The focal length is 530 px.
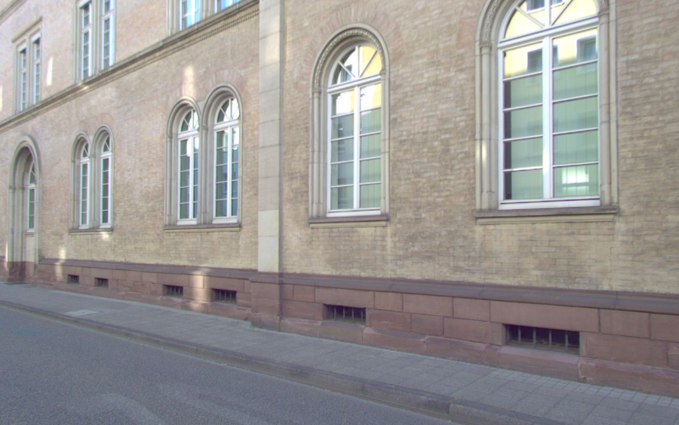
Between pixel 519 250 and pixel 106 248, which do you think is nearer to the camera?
pixel 519 250

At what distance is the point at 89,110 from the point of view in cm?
1463

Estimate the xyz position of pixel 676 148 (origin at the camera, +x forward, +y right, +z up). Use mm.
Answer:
(5333, 3249, 600)

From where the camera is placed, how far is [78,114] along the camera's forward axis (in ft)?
49.5

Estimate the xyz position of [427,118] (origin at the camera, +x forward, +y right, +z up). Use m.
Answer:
(7.11, 1.16, 1.21)

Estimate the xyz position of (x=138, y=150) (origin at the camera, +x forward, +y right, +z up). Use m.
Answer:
(12.70, -4.94, 1.48)

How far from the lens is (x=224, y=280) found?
33.3 ft

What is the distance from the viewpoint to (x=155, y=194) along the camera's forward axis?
39.7 feet

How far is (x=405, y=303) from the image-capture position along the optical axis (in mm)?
7118

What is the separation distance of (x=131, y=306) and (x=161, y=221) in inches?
78.6

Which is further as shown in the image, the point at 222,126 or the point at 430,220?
the point at 222,126

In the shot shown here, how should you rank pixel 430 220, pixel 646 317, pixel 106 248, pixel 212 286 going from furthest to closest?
1. pixel 106 248
2. pixel 212 286
3. pixel 430 220
4. pixel 646 317

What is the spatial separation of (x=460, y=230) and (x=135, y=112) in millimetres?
9400

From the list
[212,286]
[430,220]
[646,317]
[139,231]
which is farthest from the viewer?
[139,231]

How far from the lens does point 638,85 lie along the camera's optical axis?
5490mm

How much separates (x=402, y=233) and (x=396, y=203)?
1.32ft

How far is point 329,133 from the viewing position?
8527 millimetres

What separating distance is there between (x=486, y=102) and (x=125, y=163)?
32.0 feet

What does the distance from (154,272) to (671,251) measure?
9961 millimetres

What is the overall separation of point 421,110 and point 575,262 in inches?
106

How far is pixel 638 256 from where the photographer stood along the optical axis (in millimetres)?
5462

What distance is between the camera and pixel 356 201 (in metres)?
8.78

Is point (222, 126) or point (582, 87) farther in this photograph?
point (222, 126)
